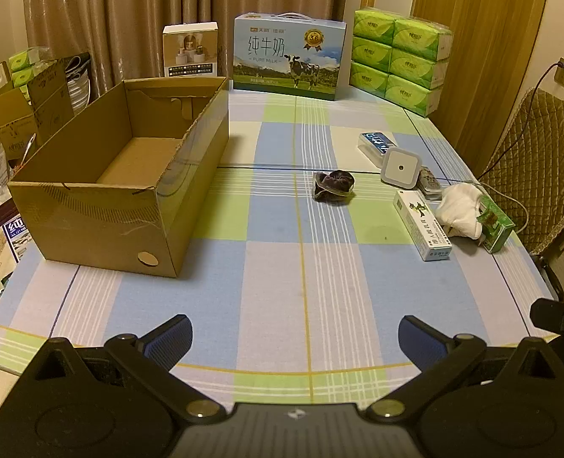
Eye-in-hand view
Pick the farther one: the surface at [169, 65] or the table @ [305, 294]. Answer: The surface at [169, 65] sits farther back.
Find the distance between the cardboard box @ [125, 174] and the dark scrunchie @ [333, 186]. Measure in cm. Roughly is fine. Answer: roughly 35 centimetres
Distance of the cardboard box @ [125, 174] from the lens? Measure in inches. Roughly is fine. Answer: Around 20 inches.
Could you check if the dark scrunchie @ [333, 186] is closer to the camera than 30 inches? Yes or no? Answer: Yes
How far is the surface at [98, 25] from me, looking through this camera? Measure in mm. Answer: Estimated at 1197 millimetres.
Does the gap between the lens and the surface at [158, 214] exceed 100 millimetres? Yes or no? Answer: Yes
